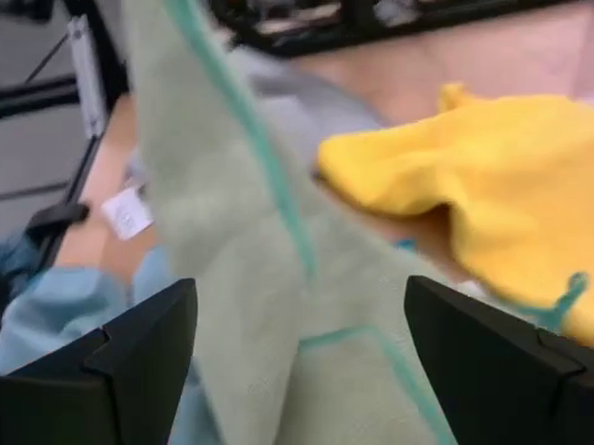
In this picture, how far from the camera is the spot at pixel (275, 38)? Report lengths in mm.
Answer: It's about 569 millimetres away.
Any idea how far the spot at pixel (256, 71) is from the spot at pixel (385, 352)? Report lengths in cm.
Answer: ~33.4 centimetres
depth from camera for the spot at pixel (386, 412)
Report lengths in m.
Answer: It's about 0.206 metres away.
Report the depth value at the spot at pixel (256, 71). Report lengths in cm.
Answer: It's about 44.0 centimetres away.
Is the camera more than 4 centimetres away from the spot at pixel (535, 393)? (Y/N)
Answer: Y.
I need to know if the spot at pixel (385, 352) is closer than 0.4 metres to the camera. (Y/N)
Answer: Y.
